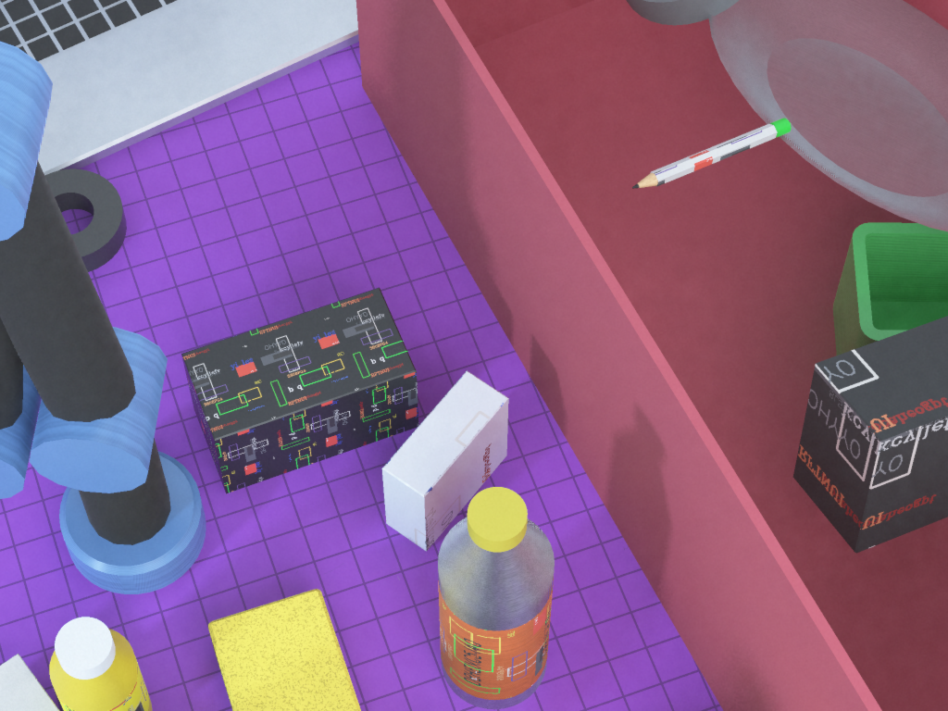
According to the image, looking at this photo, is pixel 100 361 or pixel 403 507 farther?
pixel 403 507

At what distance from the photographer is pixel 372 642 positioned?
4.190 ft

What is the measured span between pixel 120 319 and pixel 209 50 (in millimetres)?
206

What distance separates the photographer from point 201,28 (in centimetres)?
148.1

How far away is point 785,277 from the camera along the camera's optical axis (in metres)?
1.40

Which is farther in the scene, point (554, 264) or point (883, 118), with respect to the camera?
point (883, 118)

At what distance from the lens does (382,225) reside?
1.42 meters

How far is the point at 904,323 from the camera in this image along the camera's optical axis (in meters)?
1.38

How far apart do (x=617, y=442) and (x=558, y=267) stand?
0.11m

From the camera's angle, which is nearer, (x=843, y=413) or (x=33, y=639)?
(x=843, y=413)

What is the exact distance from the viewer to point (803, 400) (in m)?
1.35

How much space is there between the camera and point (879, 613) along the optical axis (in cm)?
128.3

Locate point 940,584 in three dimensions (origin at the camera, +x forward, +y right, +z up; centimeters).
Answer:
(129.2, 27.1, -13.3)

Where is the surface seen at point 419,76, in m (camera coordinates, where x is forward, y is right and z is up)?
(1.322, -0.032, 0.166)

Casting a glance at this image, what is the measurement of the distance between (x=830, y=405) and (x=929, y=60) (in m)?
0.34

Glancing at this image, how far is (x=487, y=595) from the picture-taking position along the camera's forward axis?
1132 mm

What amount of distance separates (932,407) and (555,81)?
1.356 ft
